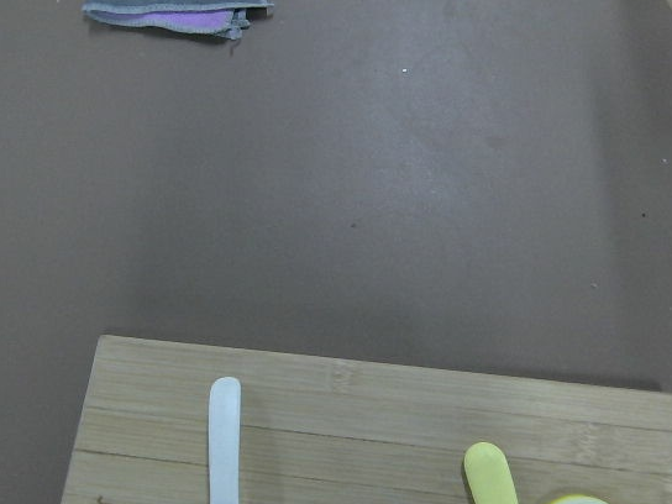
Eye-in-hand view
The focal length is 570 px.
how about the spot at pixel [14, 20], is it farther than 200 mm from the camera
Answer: Yes
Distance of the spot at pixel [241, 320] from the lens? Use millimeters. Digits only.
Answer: 348
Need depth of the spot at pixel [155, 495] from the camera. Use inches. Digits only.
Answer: 11.9
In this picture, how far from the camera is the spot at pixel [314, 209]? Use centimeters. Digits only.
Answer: 37.1
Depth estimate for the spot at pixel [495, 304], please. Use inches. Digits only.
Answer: 13.9
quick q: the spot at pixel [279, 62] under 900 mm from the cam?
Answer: Yes
